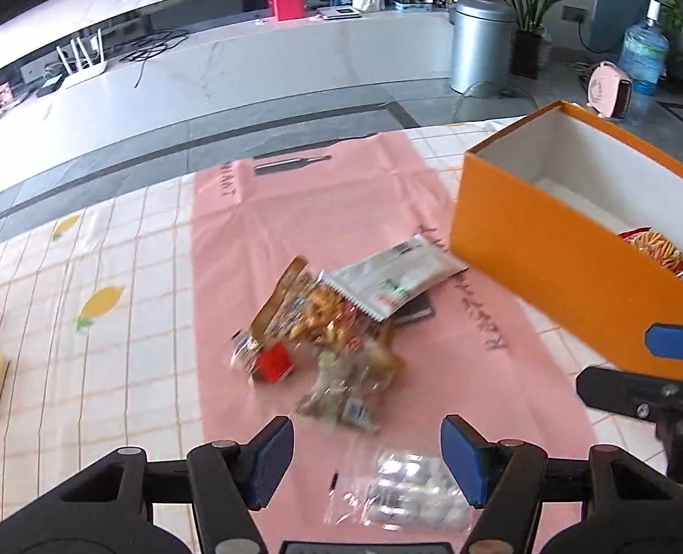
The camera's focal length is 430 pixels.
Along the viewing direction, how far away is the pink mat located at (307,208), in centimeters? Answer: About 46.8 centimeters.
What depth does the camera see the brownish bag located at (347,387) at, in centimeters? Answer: About 29.0 centimeters.
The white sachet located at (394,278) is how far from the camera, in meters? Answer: About 0.362 meters.
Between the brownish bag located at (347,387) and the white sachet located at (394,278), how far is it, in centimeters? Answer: About 11.1 centimeters.
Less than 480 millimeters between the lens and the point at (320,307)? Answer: Yes.
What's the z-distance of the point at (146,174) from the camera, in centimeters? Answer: About 135.5 centimeters.
